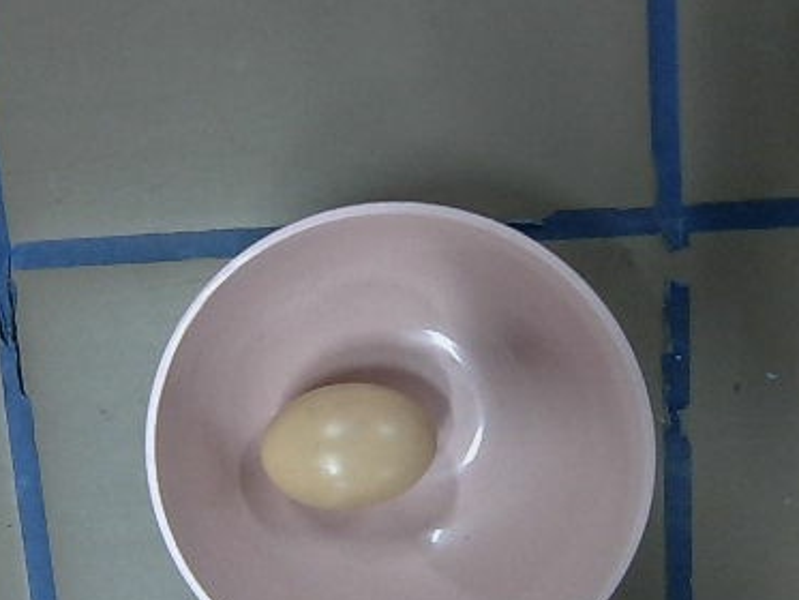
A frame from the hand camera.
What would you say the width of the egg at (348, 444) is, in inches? 1.6 in
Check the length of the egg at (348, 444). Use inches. 2.3 in
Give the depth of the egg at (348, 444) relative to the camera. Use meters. 0.319 m
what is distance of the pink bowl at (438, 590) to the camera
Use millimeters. 334 mm
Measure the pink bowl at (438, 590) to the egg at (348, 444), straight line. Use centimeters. 5.9 cm
